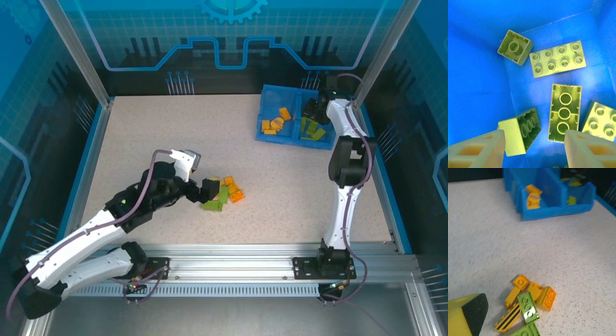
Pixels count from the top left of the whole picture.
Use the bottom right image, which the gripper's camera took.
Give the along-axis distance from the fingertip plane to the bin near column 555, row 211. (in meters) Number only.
0.438
